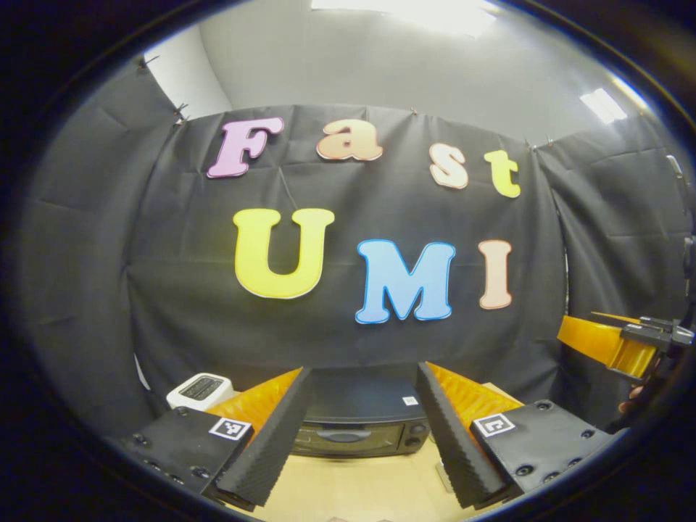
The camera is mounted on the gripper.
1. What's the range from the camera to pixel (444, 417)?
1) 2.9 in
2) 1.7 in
1
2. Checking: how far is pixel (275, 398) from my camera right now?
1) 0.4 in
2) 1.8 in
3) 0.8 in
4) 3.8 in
4
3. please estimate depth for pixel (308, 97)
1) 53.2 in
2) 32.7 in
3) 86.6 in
2
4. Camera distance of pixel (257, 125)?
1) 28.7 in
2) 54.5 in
1
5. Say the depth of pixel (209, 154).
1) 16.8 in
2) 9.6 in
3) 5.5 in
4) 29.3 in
4
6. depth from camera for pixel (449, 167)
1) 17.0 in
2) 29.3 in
2
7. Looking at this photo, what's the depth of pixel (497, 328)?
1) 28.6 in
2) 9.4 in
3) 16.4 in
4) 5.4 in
1
